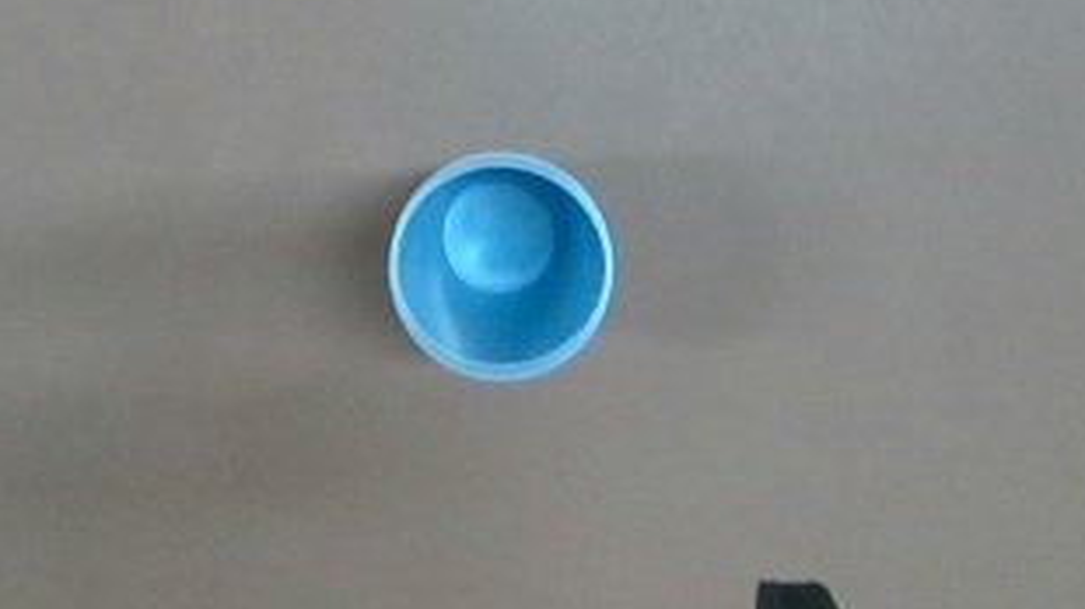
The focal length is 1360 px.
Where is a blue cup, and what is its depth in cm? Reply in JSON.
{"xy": [502, 253], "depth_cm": 57.1}
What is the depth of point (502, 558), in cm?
58.1
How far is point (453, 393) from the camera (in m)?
0.580
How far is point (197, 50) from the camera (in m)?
0.580
